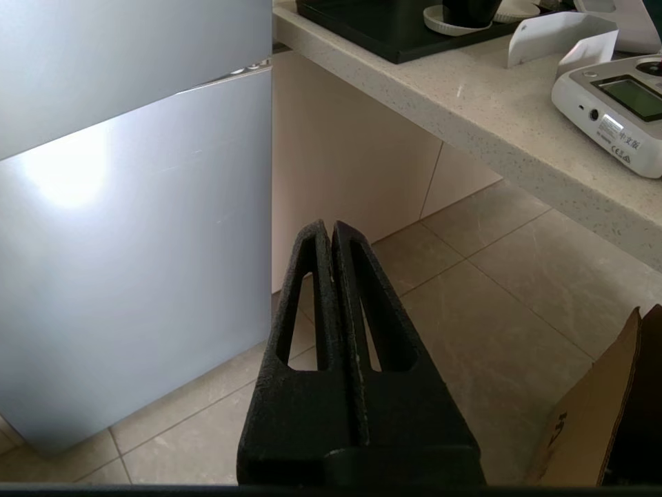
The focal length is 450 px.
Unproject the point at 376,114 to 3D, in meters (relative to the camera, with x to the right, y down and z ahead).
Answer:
(0.101, -0.314, 1.068)

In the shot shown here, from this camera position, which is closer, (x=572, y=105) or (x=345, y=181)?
(x=572, y=105)

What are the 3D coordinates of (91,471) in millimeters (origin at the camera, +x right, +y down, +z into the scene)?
(-551, 510, 981)

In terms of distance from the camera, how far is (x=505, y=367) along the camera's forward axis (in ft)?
4.194

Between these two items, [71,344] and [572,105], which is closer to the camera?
[572,105]

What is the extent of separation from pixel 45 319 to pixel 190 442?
0.495 m

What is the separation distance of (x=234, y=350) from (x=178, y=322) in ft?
0.826

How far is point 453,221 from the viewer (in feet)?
5.406

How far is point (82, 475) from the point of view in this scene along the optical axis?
95.5 centimetres

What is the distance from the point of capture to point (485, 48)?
66.0cm

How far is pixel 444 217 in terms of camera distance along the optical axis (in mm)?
1661

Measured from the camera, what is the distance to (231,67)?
2.183ft

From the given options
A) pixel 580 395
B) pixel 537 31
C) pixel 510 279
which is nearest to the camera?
pixel 537 31

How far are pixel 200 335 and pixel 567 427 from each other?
2.707 feet

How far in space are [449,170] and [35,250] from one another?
117.3 cm

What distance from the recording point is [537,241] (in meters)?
1.616

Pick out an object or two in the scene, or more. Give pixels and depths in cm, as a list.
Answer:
- tiled floor [505, 290]: 145.7 cm
- stone counter [469, 118]: 52.0 cm

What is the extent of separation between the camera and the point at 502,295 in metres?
1.443
